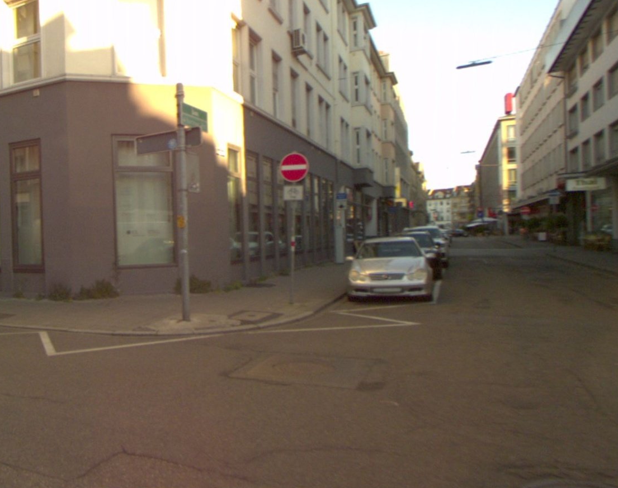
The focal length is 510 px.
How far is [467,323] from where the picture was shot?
1008cm

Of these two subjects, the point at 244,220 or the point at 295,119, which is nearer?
the point at 244,220

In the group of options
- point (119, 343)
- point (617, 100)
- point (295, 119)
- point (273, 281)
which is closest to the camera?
point (119, 343)

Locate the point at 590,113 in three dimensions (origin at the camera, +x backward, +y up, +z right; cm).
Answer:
(-3819, 805, 1602)

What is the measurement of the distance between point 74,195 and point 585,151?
35.1 meters

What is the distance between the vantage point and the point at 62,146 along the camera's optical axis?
1054cm

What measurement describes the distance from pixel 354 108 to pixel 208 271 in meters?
22.1

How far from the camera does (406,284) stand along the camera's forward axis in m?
11.6

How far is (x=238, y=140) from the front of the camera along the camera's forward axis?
553 inches

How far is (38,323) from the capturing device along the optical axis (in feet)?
29.3

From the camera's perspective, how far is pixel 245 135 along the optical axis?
574 inches

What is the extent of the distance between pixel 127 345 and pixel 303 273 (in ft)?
39.6

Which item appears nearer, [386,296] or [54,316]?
[54,316]

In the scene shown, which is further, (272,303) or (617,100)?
(617,100)

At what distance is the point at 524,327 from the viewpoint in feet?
32.2

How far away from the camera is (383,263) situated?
12.8m

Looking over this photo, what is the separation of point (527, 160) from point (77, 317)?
210 ft

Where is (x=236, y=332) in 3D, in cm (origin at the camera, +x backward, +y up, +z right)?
(-868, -150, -129)

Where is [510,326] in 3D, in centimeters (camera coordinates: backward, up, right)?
(-988, -136, 304)

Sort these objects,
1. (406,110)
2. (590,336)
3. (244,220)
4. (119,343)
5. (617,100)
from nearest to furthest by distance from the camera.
1. (119,343)
2. (590,336)
3. (244,220)
4. (617,100)
5. (406,110)

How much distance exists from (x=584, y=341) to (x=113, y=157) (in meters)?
9.09

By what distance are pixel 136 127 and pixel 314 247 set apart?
12076 millimetres

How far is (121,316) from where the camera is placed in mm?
9620
